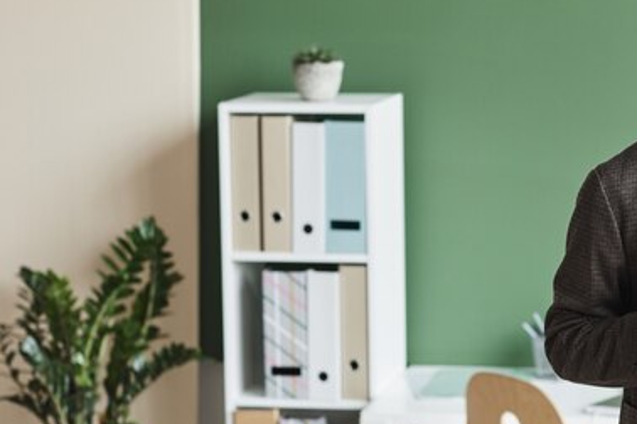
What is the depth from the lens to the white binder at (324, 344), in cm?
389.8
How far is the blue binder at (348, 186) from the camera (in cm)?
385.9
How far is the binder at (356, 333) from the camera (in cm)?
389.5
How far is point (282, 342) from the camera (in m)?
3.922
